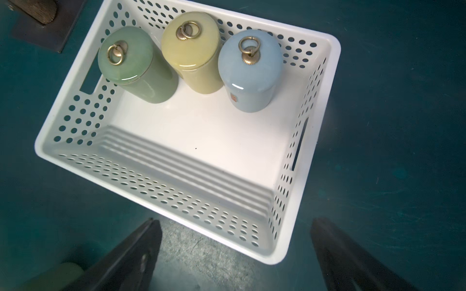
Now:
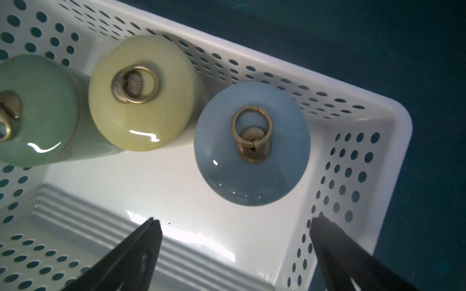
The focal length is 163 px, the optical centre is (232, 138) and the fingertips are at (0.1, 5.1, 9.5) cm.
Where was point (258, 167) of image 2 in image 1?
[253, 67]
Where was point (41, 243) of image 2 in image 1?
[108, 160]
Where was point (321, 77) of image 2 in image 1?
[289, 26]
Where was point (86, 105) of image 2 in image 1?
[157, 53]
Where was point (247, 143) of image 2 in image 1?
[247, 52]
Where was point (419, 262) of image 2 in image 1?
[381, 169]
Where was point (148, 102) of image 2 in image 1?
[195, 38]
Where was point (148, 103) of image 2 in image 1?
[195, 39]
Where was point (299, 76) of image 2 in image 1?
[276, 27]
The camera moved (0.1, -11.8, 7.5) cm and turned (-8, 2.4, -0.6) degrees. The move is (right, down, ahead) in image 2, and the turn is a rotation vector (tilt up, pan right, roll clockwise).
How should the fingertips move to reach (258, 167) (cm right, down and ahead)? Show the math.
In image 1: (253, 67)
Lens distortion: small, but non-square pixels can throw off triangulation
Estimated depth ~ 10.1 cm
Right of the camera ~ 1.6 cm
Down from the camera ~ 1.6 cm
From the fingertips = (right, down, depth) - fingertips = (1.6, 1.6, 10.1) - (0.1, 5.1, 9.5) = (1.5, -3.5, 0.6) cm
If I closed now, would that point be between the fingertips? no
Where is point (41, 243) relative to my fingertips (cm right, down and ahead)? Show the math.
In image 1: (108, 160)
Lens distortion: small
Without the rotation = (108, 160) rotated by (8, -2.4, 0.6) degrees = (98, 136)
Disparity in y = 136 - 243 = -107 px
Pixels from centre = 136 - 138 = -2 px
Depth = (focal length * move down - pixels from centre * move ahead) / disparity = (163 * (-11.8) - (-2) * 7.5) / (-107) = (-1923.4 - (-15)) / (-107) = -1908.4 / (-107) = 17.8 cm
Right of the camera ~ -20.9 cm
Down from the camera ~ 10.7 cm
From the fingertips = (right, down, depth) - fingertips = (-20.9, 10.7, 17.8) - (0.1, 5.1, 9.5) = (-21.0, 5.6, 8.3) cm
If I closed now, would that point be between the fingertips? no
